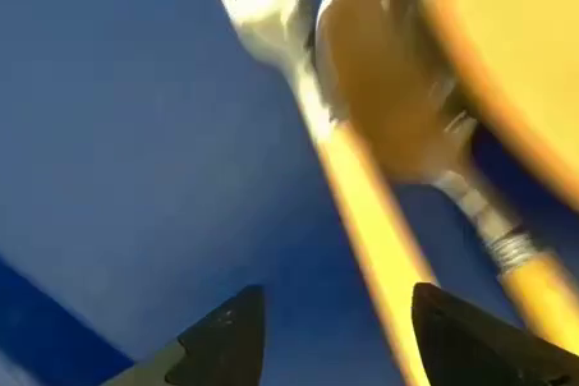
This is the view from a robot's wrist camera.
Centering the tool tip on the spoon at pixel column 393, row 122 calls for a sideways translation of 1.8cm right.
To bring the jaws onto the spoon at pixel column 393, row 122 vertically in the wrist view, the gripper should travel 4.4cm up.
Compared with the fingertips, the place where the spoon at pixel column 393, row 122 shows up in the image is higher.
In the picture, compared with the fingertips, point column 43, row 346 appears lower.
